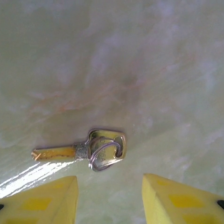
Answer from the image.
Prompt: In the wrist cam view, is the key at (78,152) up or down from where the gripper points, and by how much?
Response: Up: 0.7 cm

Prompt: How far should the hand move laterally to line up with the key at (78,152)?
Response: Left: 1.8 cm

Prompt: How far does the hand have to reach forward to get level with the key at (78,152)?
Response: Around 1.7 cm

